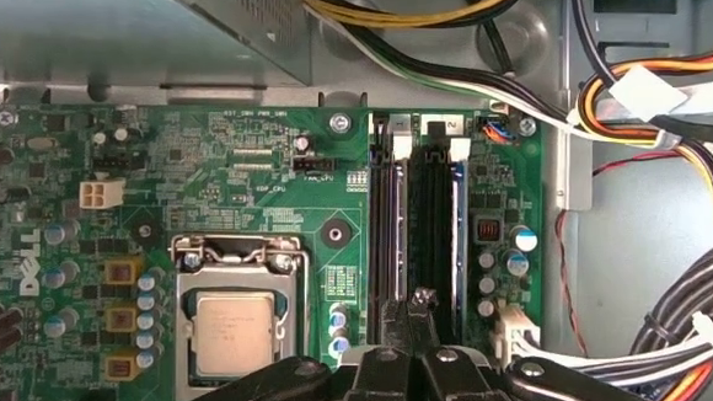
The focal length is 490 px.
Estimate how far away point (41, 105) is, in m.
0.192
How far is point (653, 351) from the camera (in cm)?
14.2
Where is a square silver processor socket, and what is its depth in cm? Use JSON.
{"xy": [234, 322], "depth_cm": 18.5}
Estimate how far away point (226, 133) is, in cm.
19.2
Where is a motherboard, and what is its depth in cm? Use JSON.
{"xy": [176, 249], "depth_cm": 18.8}
